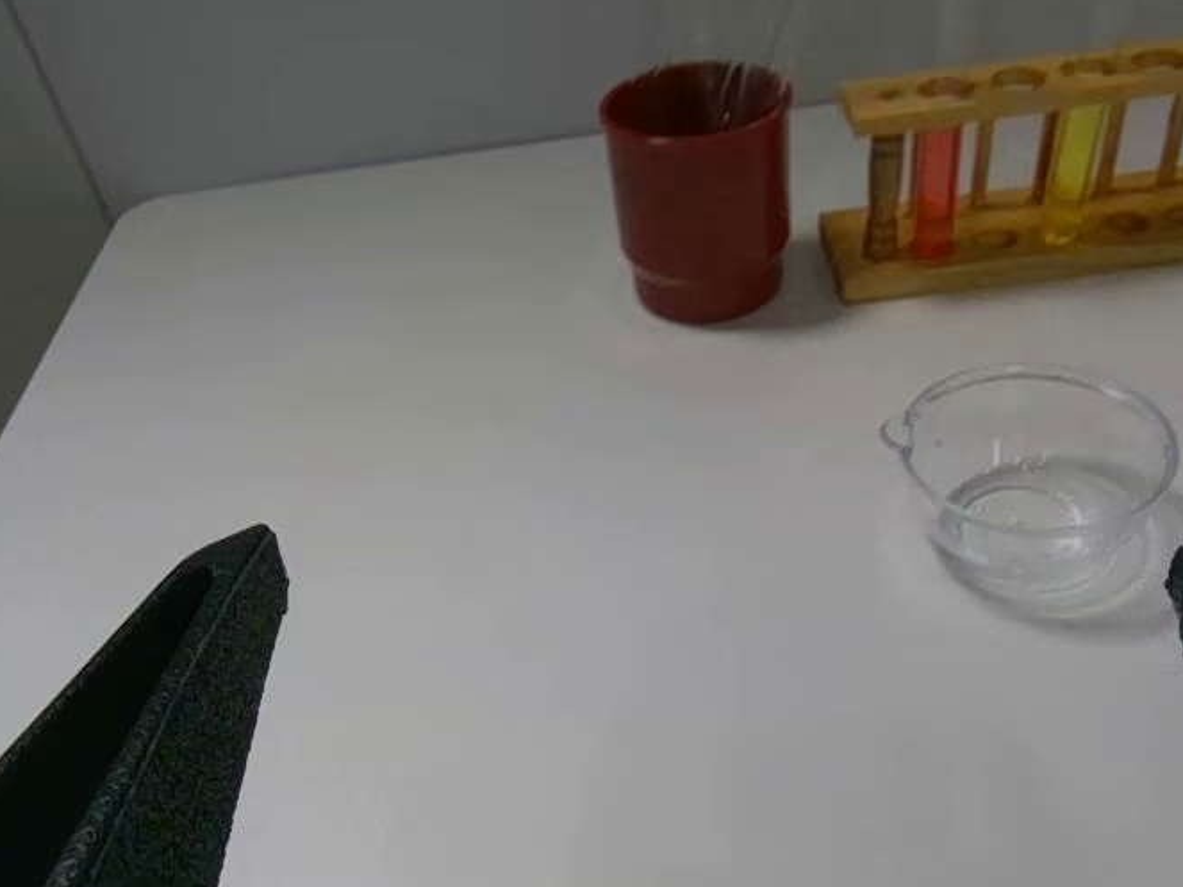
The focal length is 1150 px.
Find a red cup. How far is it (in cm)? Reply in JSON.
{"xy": [696, 170], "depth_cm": 46.6}
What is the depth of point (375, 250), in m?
0.593
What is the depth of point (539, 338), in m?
0.519
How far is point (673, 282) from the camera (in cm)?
50.9
